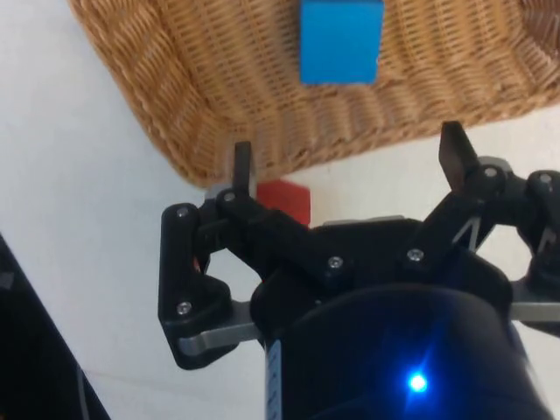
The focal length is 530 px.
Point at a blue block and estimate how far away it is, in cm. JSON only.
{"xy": [341, 30], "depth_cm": 31.9}
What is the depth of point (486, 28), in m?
0.376
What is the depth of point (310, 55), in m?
0.331
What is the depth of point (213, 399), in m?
0.692
